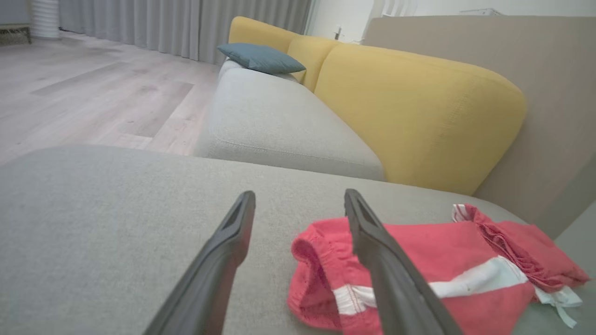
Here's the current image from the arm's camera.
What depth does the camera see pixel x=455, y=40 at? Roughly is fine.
Approx. 95 cm
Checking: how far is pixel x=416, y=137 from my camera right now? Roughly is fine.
Approx. 68 cm
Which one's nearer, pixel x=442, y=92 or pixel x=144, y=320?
Pixel x=144, y=320
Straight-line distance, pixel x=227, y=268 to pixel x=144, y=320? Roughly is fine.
Approx. 16 cm
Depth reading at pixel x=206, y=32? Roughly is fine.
Approx. 306 cm
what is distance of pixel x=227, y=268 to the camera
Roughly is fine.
Approx. 7 cm
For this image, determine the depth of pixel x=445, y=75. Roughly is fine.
Approx. 64 cm
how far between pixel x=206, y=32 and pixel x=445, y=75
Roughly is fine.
Approx. 341 cm
